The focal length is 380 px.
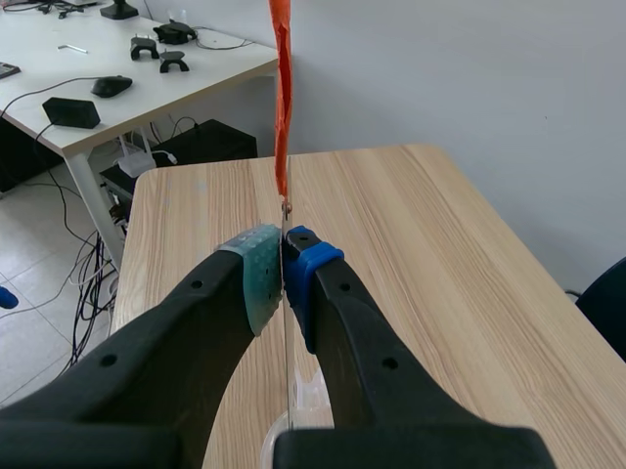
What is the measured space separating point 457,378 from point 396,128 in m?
0.822

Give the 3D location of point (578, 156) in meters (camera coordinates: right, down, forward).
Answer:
(0.584, -0.171, 0.850)

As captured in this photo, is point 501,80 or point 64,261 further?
point 64,261

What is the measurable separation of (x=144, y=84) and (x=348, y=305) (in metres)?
1.120

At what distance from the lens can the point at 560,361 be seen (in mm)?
452

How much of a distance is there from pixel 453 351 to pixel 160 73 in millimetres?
1046

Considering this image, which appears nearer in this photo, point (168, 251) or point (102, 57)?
point (168, 251)

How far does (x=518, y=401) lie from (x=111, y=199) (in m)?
1.260

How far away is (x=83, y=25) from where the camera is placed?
4.524 ft

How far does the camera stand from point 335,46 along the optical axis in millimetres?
1088

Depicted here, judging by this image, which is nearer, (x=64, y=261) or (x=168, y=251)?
(x=168, y=251)

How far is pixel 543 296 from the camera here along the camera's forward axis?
0.522m

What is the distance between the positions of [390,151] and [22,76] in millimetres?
1029

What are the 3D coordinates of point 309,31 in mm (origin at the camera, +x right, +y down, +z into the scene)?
(-28, -591, 1117)

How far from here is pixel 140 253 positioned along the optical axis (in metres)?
0.560

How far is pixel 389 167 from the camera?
0.743 m

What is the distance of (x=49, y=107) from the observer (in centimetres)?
81.2

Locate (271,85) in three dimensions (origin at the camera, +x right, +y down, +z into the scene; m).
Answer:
(-0.163, -0.503, 1.302)

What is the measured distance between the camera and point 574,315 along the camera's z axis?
0.500 meters

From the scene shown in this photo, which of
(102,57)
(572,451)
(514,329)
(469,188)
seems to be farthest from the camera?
(102,57)

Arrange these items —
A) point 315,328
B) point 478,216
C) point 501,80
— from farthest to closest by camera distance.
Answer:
point 501,80, point 478,216, point 315,328

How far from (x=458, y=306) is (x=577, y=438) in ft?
0.602

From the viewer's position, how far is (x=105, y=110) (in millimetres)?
895
